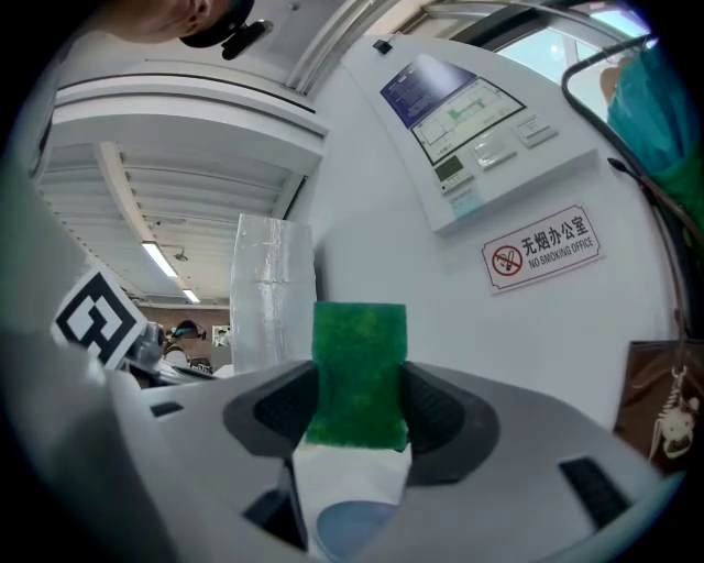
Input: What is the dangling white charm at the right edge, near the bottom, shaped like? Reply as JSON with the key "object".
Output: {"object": "skeleton"}
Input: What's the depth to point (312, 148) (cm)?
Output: Roughly 104.9 centimetres.
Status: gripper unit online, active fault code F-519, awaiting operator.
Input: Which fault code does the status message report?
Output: The status message reports fault code F-519.
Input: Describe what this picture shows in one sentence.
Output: A gripper holds a green piece in a white-walled indoor space, with notices on the wall and long ceiling lights in the background.
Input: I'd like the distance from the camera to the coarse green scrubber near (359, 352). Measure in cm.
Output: 10.2 centimetres from the camera.
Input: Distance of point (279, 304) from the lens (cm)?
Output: Approximately 63.7 centimetres.
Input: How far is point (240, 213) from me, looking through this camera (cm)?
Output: Close to 176.1 centimetres.
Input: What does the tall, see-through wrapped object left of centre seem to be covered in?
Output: Clear plastic
